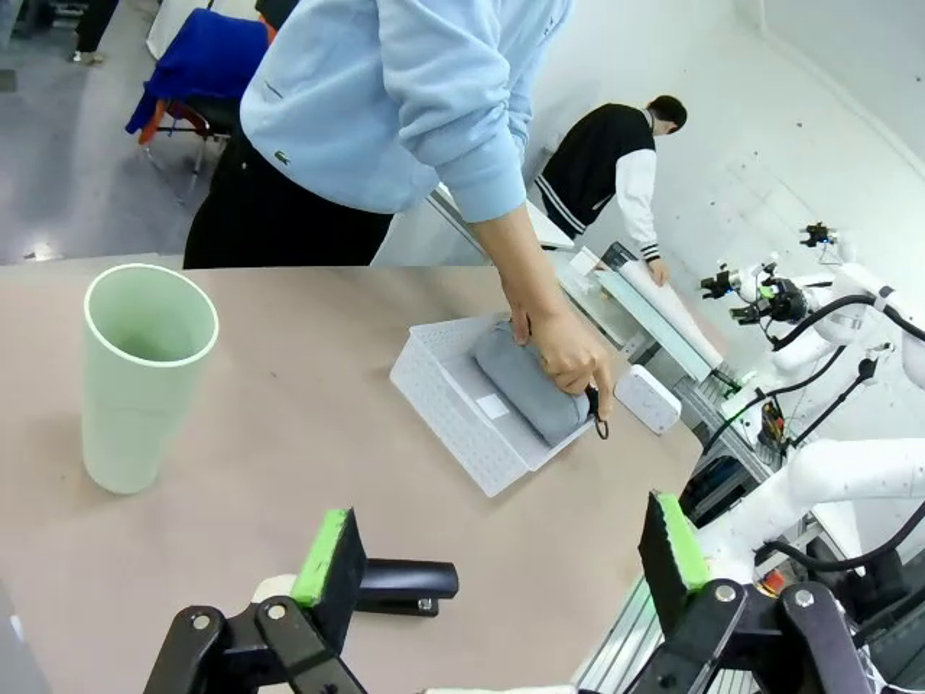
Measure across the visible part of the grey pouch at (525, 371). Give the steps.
True size ≈ 18.9 cm
Edge pixels: (487, 333), (581, 427)
Apparent size = √((581 - 487)² + (427 - 333)²) = 133 px
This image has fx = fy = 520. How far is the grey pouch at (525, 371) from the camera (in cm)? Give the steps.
Depth = focal length × true size / apparent size = 520 × 18.9 / 133 = 73.9 cm
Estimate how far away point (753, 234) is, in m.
2.675
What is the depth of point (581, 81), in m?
2.340
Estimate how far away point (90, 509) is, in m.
0.304
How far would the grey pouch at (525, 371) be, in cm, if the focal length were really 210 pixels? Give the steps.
Depth = focal length × true size / apparent size = 210 × 18.9 / 133 = 29.8 cm
